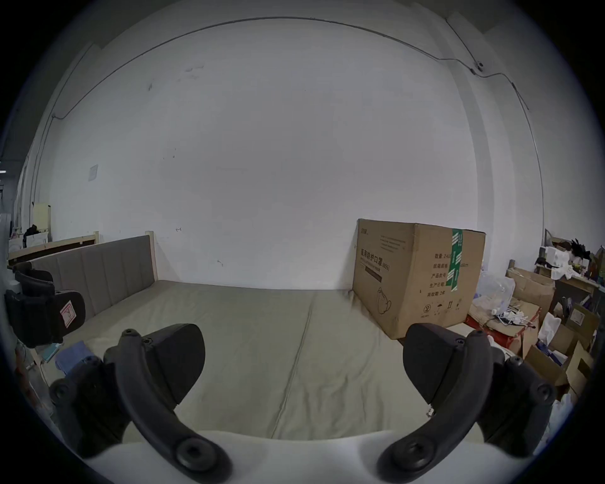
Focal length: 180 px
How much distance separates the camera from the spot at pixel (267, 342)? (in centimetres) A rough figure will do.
It's roughly 62 centimetres from the lens.
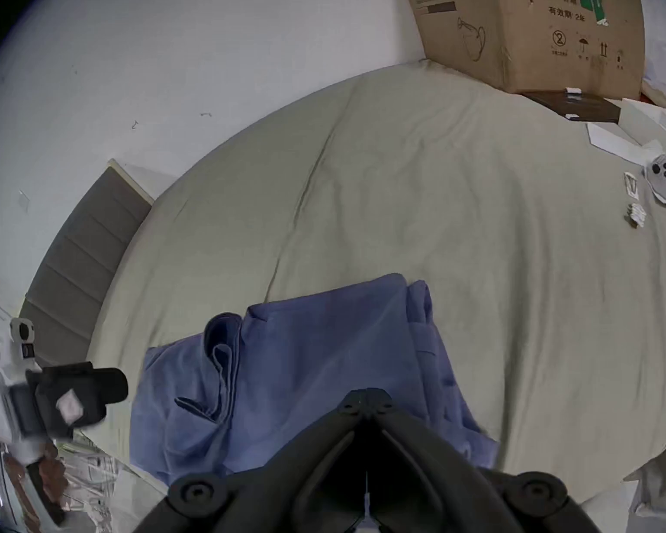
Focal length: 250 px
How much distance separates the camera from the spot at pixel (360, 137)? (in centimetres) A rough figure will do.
It's roughly 39 centimetres from the lens.
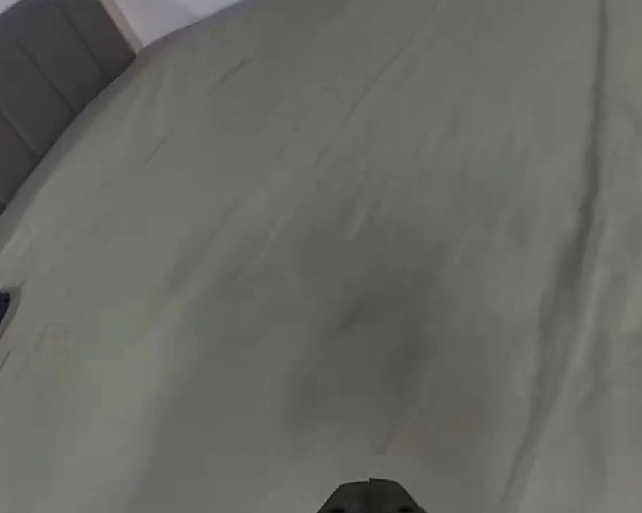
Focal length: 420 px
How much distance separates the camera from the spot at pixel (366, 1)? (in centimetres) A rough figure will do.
It's roughly 61 centimetres from the lens.
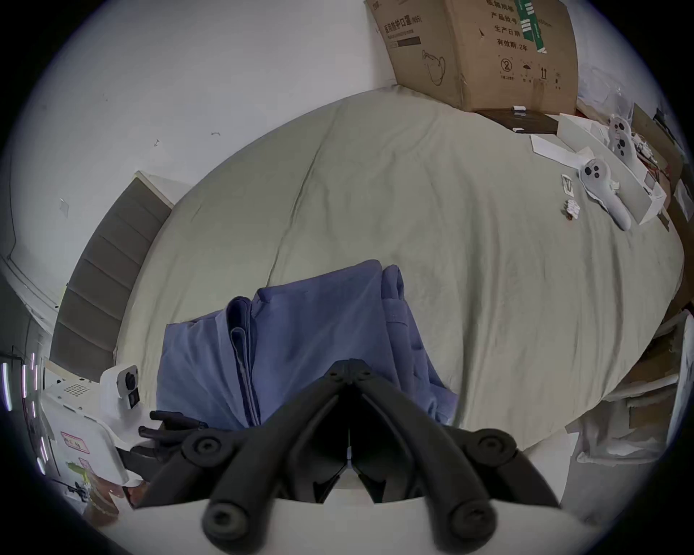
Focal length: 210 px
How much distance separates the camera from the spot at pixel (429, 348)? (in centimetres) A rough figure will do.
It's roughly 16 centimetres from the lens.
